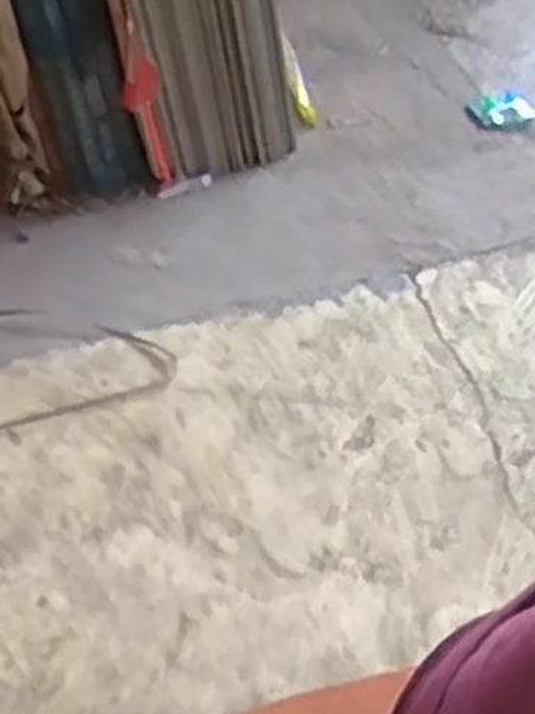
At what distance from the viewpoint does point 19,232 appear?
75.90 inches

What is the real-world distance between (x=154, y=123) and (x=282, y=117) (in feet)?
1.062

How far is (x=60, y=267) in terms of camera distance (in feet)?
5.897

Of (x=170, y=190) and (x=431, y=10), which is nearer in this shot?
(x=170, y=190)

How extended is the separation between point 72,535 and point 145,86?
790mm

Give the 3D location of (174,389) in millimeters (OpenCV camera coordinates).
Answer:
(-136, 45, 1599)

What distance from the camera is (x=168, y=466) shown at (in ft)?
4.992

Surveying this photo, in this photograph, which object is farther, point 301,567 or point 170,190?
point 170,190

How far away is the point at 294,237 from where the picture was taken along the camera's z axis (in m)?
1.823

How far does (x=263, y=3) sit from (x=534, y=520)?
1041 millimetres

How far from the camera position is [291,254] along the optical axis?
1778mm

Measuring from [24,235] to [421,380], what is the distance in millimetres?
770

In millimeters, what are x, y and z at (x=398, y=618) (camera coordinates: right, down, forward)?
(165, 326, 1434)

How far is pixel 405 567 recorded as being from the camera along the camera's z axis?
147.0cm

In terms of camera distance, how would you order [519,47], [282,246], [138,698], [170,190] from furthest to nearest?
[519,47] → [170,190] → [282,246] → [138,698]

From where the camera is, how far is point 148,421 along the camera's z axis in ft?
5.137

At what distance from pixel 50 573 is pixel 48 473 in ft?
0.466

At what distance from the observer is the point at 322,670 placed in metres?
1.394

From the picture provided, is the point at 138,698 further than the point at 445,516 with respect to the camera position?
No

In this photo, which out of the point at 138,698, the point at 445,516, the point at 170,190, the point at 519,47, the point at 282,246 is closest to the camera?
the point at 138,698

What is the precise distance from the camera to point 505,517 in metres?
1.519

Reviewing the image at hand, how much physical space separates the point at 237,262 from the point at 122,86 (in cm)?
38.8

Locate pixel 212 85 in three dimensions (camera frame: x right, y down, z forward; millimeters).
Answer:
(-99, -490, 1904)
